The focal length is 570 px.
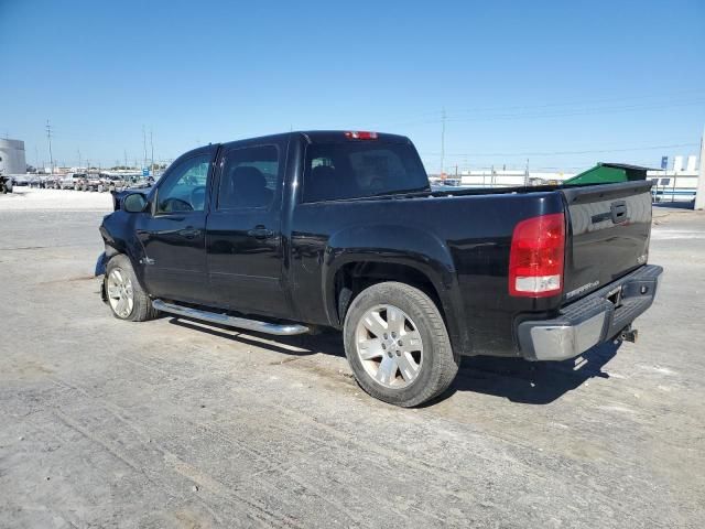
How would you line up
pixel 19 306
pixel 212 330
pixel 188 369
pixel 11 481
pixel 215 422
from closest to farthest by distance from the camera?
pixel 11 481 → pixel 215 422 → pixel 188 369 → pixel 212 330 → pixel 19 306

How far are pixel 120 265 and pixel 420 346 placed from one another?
161 inches

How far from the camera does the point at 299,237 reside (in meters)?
4.26

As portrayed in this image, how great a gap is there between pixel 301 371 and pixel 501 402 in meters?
1.60

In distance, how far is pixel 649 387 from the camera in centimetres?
421

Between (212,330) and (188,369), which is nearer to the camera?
(188,369)

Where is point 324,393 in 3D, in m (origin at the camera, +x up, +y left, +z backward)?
(-0.94, 0.20, -4.12)

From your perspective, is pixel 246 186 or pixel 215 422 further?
pixel 246 186

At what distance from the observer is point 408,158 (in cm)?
543

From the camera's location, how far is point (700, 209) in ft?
96.1

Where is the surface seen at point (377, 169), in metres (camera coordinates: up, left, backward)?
(0.84, -0.22, -5.03)

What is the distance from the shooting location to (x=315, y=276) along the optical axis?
4.19 meters

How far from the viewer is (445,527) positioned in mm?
2525

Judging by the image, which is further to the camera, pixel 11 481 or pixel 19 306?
pixel 19 306

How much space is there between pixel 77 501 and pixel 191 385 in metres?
1.62

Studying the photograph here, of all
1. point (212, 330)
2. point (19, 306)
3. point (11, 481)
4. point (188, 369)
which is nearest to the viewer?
point (11, 481)

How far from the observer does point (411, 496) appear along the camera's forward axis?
2.77 m

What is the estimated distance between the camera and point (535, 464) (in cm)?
306

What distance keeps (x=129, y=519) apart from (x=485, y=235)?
2314 mm

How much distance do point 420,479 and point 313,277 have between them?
69.3 inches

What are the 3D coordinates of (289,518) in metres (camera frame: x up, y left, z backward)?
(-1.16, 0.29, -2.61)

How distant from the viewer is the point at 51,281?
919 centimetres

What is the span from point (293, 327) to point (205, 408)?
92cm
